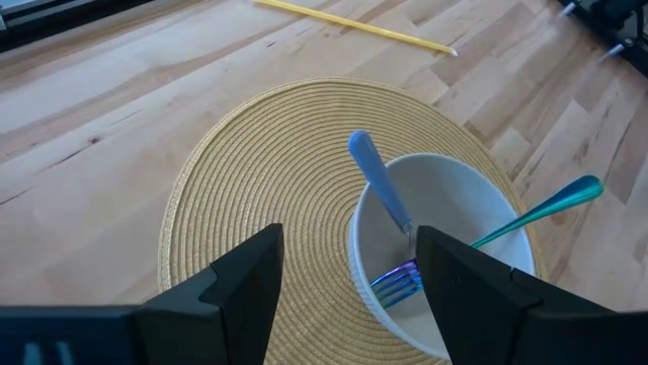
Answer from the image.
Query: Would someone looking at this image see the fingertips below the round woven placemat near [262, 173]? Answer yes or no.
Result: Yes.
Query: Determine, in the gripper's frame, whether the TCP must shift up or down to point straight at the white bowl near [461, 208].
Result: Down.
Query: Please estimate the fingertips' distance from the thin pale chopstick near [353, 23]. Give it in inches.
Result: Approx. 16.9 inches.
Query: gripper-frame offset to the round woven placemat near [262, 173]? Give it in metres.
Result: Left 0.075 metres, down 0.046 metres, forward 0.218 metres.
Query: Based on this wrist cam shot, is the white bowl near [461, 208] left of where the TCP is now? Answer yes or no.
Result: No.
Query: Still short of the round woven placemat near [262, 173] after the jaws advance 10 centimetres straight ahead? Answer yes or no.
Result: Yes.
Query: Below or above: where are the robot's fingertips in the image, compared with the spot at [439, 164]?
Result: Below.
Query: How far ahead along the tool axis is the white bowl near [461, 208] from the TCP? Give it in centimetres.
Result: Approx. 20.3 centimetres.
